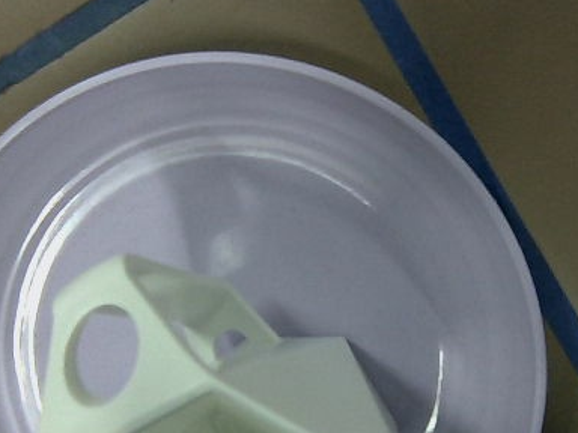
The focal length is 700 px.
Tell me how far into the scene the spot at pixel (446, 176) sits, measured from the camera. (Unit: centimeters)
21.2 cm.
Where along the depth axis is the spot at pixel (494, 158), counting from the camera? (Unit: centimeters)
22.7 cm.
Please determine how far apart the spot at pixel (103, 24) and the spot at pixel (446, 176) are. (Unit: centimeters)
12.2 cm.
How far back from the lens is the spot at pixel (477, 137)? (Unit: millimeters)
227 mm.
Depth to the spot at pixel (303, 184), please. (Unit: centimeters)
23.1 cm.
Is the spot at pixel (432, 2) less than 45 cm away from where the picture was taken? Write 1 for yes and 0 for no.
1
